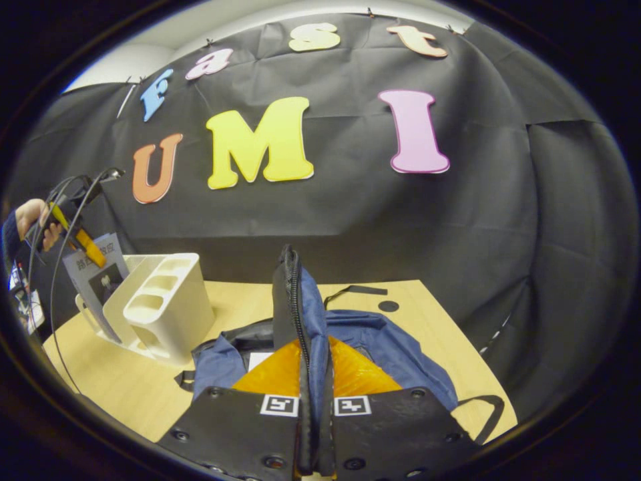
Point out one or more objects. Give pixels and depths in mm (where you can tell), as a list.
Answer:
- small dark disc (387, 306): 538 mm
- bookshelf (164, 307): 278 mm
- wooden table (111, 380)
- book (94, 280)
- blue schoolbag (384, 347): 333 mm

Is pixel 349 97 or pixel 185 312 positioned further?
pixel 349 97

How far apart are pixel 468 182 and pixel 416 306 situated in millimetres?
421

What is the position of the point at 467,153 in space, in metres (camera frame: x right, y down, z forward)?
(0.412, -0.291, 0.474)

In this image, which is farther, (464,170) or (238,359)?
(464,170)

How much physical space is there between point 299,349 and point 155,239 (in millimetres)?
877

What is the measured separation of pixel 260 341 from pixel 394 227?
0.46m

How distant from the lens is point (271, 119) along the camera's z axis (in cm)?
55.8

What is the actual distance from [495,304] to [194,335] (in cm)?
89.3

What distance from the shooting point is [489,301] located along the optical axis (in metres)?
0.55

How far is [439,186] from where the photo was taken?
0.52m

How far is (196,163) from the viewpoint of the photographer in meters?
0.62

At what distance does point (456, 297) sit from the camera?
1.939ft

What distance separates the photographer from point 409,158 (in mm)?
496

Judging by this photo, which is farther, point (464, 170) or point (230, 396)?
point (464, 170)

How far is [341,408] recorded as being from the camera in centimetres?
5.5

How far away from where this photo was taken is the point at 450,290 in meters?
0.60

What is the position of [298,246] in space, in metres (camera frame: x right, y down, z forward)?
(-0.061, 0.019, 0.628)
